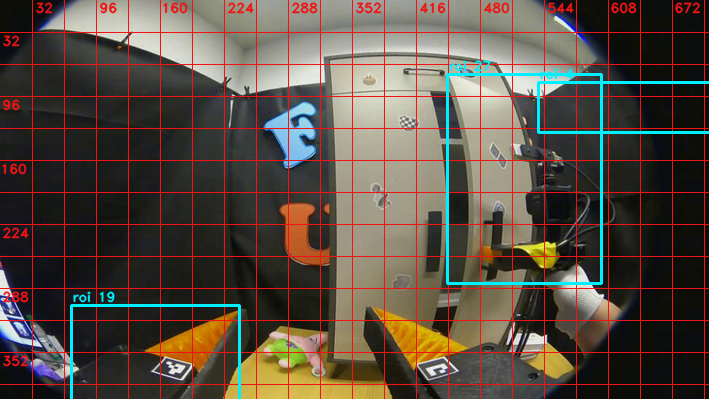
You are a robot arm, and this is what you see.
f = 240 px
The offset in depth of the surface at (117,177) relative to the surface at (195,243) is -28.9 cm.
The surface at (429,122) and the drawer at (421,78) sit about 15.0 cm from each other.
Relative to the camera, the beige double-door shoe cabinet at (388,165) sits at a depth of 50.0 cm.
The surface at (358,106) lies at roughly 51.4 cm from the camera.
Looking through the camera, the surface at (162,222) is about 58.0 cm away.
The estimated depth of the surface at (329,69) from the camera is 53.3 cm.
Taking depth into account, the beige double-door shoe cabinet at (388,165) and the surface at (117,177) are 77.6 cm apart.
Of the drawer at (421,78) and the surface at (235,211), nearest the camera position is the drawer at (421,78).
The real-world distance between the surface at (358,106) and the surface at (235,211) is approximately 76.2 cm.
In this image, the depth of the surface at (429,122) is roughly 50.3 cm.
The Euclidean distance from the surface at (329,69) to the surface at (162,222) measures 75.2 cm.
